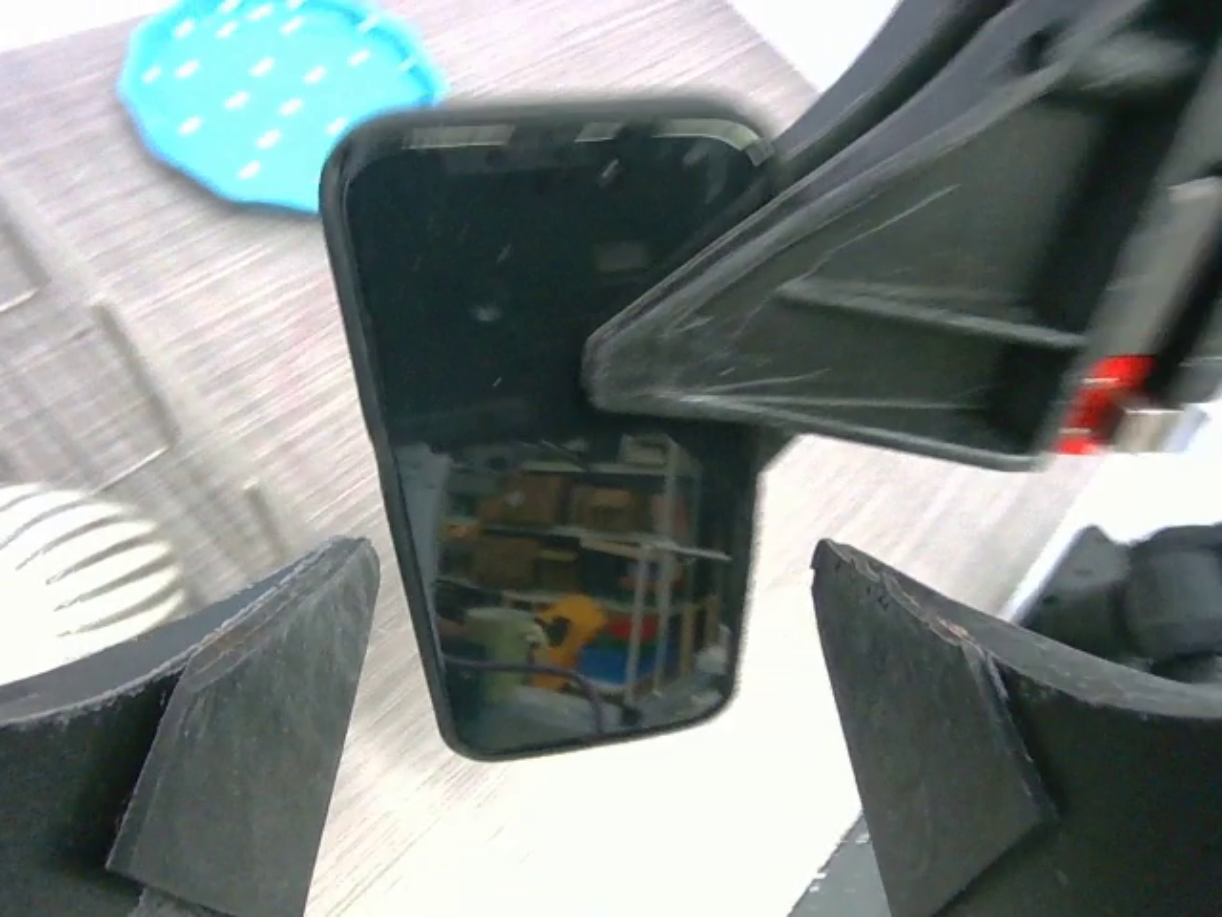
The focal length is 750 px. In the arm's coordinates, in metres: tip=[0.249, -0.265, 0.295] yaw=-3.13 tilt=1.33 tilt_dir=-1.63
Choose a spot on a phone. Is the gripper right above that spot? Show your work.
Phone: at (575, 535)
Going straight down, the gripper lands at: (589, 562)
Gap right in the picture ≈ -0.004 m
Gap up in the picture ≈ 0.005 m
Picture right, in the arm's axes = (cos(yaw), sin(yaw)) = (cos(-3.13), sin(-3.13)) = (-1.000, -0.012)
Picture up, in the arm's axes = (-sin(yaw), cos(yaw)) = (0.012, -1.000)
Move = gap right · picture right + gap up · picture up = -0.004 · (-1.000, -0.012) + 0.005 · (0.012, -1.000) = (0.004, -0.005) m
Goal = tip + move = (0.249, -0.265) + (0.004, -0.005) = (0.253, -0.270) m
Distance to move = √(0.004² + (-0.005)²) = 0.006 m
Lined up (within 0.02 m)? 0.006 < 0.02, so yes
